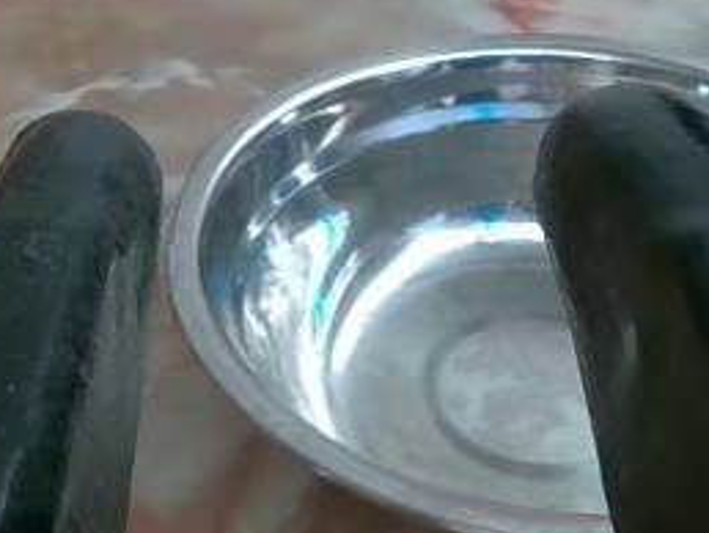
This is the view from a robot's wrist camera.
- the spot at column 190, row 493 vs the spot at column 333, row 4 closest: The spot at column 190, row 493.
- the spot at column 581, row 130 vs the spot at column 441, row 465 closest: The spot at column 581, row 130.
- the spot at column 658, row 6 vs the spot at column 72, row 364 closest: The spot at column 72, row 364.
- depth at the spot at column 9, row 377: 6.5 centimetres.
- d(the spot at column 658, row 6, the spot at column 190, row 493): 24.7 centimetres.
